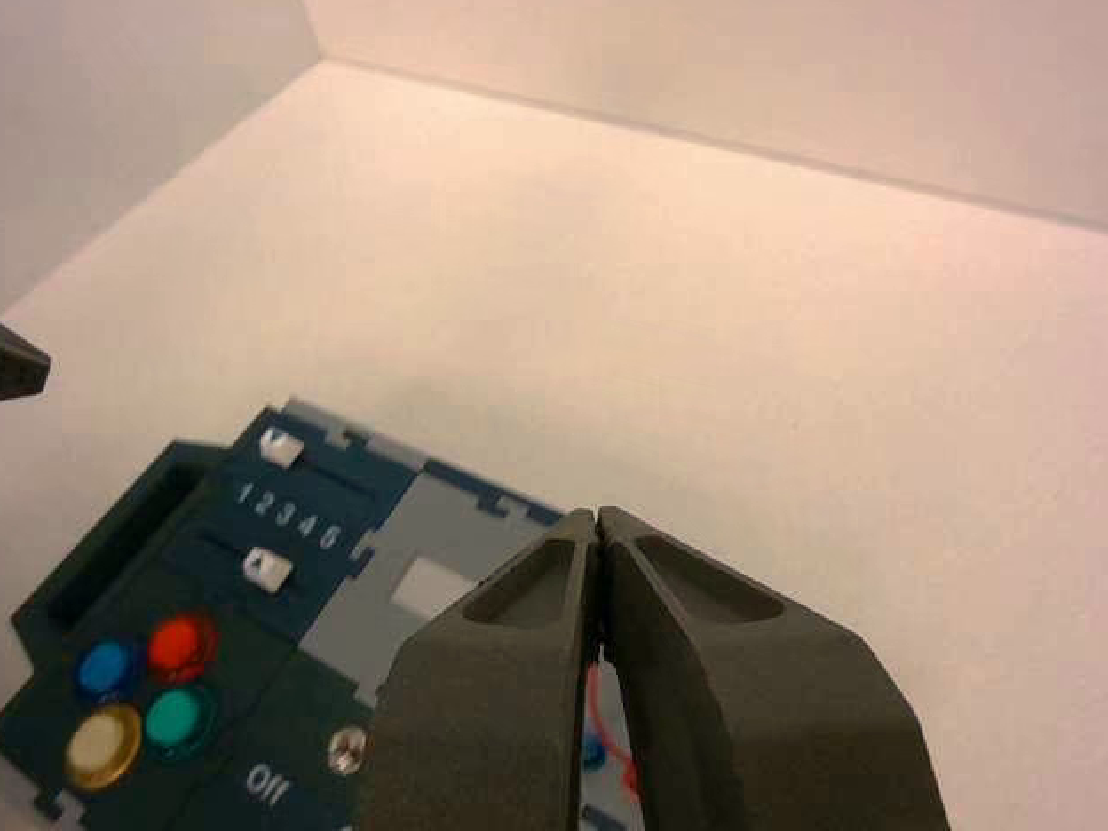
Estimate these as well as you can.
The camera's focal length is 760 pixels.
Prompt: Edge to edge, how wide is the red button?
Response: Roughly 3.0 centimetres.

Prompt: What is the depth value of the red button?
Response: Roughly 33.7 centimetres.

